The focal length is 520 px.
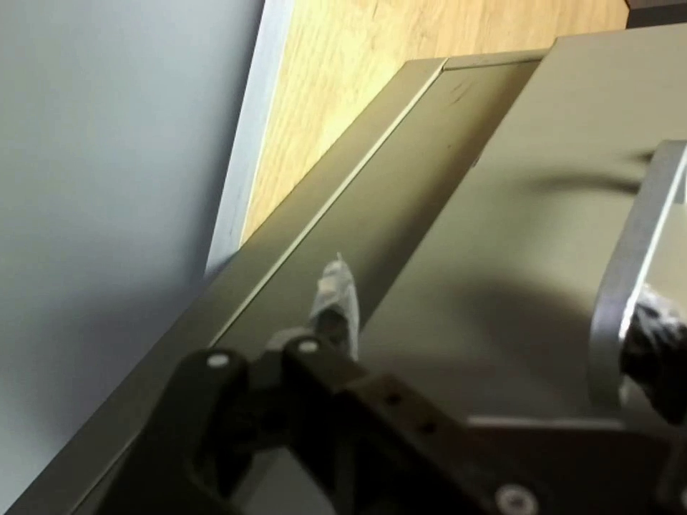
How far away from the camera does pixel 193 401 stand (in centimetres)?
9.9

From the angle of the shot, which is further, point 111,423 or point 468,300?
point 111,423

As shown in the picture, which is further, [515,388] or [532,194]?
[532,194]

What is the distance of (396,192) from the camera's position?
0.926 feet

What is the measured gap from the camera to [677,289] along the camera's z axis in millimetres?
154

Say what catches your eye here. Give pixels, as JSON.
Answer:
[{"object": "silver handle", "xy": [622, 275]}]

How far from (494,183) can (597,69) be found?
0.282 feet

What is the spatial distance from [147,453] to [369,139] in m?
0.273

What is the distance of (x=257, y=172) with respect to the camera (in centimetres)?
32.0

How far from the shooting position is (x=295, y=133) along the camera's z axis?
0.334m

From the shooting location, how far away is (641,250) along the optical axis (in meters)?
0.138

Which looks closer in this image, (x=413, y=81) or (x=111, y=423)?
(x=111, y=423)

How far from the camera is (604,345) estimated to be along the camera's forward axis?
5.13 inches

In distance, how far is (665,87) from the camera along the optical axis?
0.217 m

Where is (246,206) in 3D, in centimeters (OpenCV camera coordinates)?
(-5.8, -3.1, 31.9)

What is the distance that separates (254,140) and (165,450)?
25.1cm

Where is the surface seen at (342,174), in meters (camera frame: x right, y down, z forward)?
(0.000, -0.050, 0.316)
